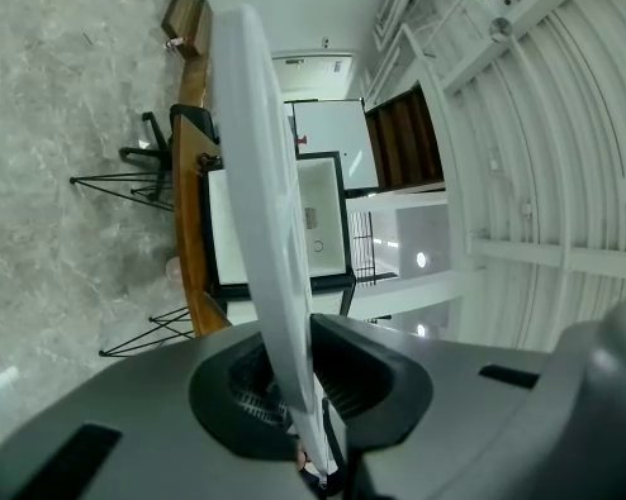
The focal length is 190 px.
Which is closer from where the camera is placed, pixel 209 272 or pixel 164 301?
pixel 209 272

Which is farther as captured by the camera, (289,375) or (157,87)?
(157,87)

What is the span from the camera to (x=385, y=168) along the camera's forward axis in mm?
2458

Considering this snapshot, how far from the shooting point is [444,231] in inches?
88.30

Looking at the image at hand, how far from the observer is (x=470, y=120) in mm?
1382

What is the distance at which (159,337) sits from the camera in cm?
110.3

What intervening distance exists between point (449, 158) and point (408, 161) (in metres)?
0.638

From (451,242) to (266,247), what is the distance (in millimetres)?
2363

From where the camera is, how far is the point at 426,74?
1.430 m

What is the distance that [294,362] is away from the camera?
0.066 metres

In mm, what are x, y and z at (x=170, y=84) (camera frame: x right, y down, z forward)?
(-1323, -1506, 1107)

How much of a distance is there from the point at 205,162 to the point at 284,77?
3788mm

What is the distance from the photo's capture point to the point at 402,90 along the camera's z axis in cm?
200.4

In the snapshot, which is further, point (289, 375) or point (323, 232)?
point (323, 232)

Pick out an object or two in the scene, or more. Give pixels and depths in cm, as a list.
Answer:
- shelf (407, 142): 212.7 cm

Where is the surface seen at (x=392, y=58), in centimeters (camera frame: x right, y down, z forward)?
(119.8, -271.3, 186.1)

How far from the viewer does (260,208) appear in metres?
0.048

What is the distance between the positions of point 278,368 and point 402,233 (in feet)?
10.571
